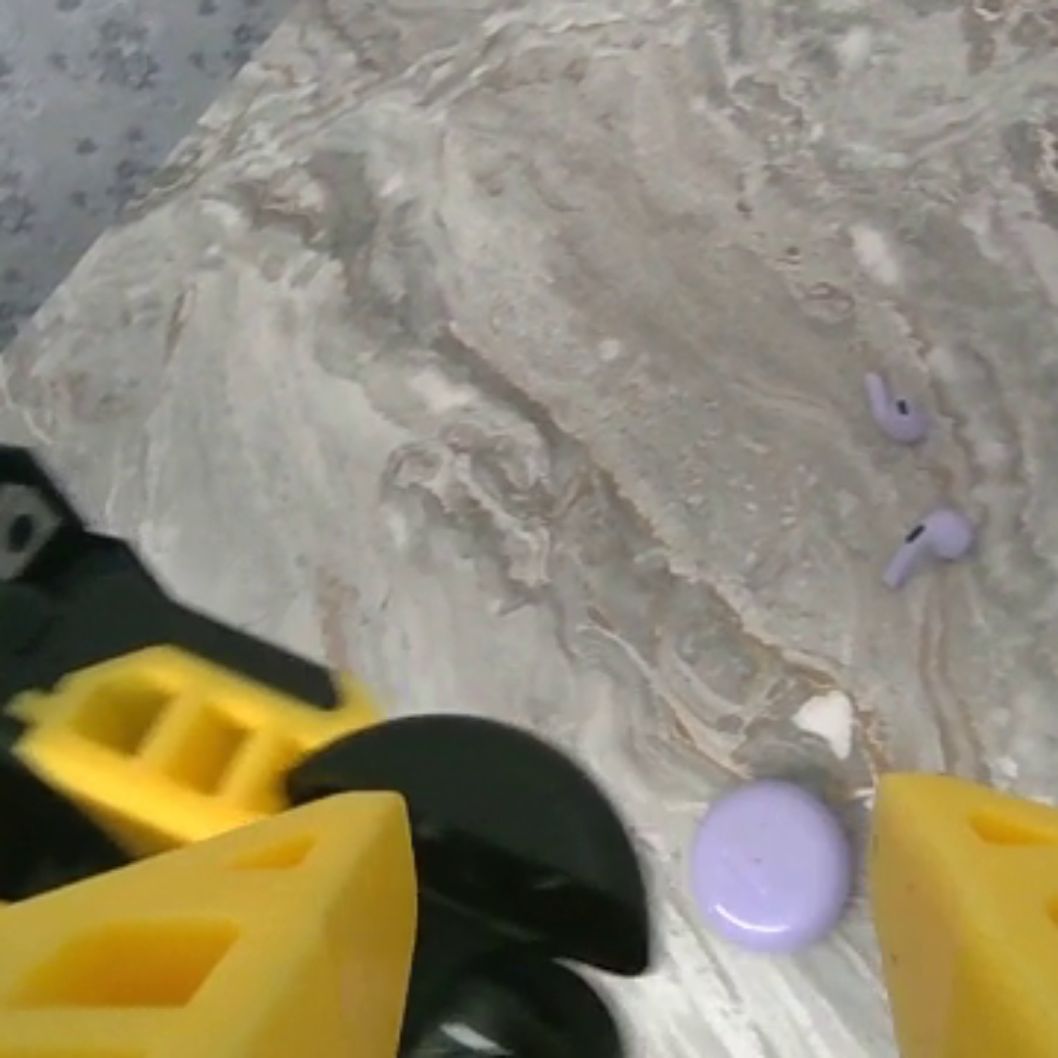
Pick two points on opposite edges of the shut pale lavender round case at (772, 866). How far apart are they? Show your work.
True size ≈ 4.8 cm
Endpoints: (772, 780), (772, 950)
Apparent size = 950 - 780 = 170 px
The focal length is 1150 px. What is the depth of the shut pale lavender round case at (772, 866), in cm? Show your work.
Distance = focal length × true size / apparent size = 1150 × 4.8 / 170 = 32.5 cm
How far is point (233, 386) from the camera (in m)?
0.565
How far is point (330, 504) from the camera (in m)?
0.504
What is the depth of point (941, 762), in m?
0.352
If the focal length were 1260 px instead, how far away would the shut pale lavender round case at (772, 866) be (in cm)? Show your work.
Distance = focal length × true size / apparent size = 1260 × 4.8 / 170 = 35.6 cm
